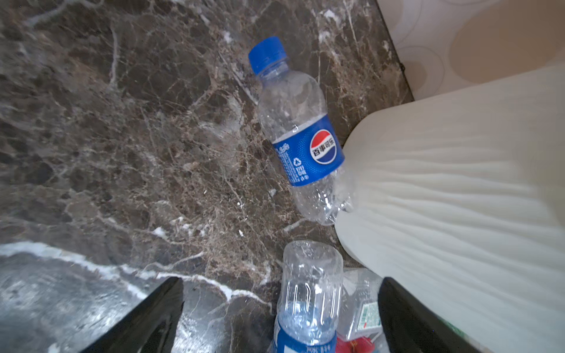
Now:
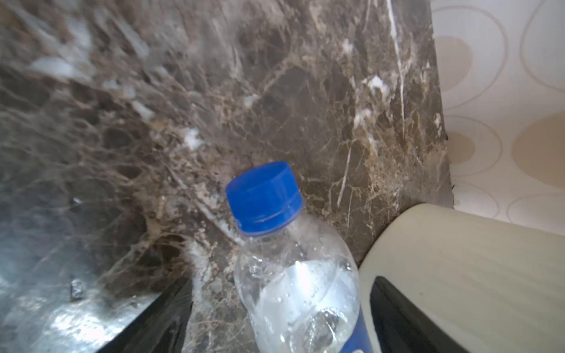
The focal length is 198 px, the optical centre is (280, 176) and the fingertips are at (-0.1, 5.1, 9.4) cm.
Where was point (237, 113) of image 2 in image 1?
[247, 25]
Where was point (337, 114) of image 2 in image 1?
[306, 32]
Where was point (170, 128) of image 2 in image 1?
[217, 30]
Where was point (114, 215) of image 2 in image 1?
[196, 72]
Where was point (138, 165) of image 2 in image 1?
[205, 47]
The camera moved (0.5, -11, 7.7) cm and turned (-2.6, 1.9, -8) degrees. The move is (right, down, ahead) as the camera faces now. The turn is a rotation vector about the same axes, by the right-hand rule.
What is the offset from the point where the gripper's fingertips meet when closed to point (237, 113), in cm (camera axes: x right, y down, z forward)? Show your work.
Same point in image 1: (247, 25)
Lens distortion: small, but non-square pixels can throw off triangulation
Depth by eye: about 9.5 cm
Right of the camera: about -2.1 cm
Down from the camera: about -2.8 cm
From the fingertips = (right, down, depth) - fingertips = (-2.1, -2.8, 9.5) - (-0.1, 5.1, 9.4) = (-2.0, -7.9, 0.1) cm
Between the fingers? no
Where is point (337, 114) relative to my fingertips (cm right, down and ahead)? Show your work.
Same point in image 1: (306, 32)
Lens distortion: small, but non-square pixels can throw off triangulation
Depth by eye: about 12.8 cm
Right of the camera: about 3.7 cm
Down from the camera: about -3.7 cm
From the fingertips = (right, down, depth) - fingertips = (3.7, -3.7, 12.8) - (-0.1, 5.1, 9.4) = (3.8, -8.8, 3.4) cm
Between the fingers? no
